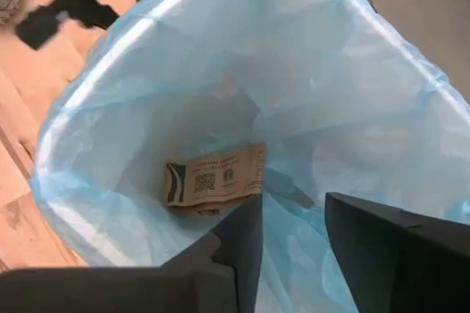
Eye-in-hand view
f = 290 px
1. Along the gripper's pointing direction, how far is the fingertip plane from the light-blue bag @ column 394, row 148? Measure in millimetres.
69 mm.
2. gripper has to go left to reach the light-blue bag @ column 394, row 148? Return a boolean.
False
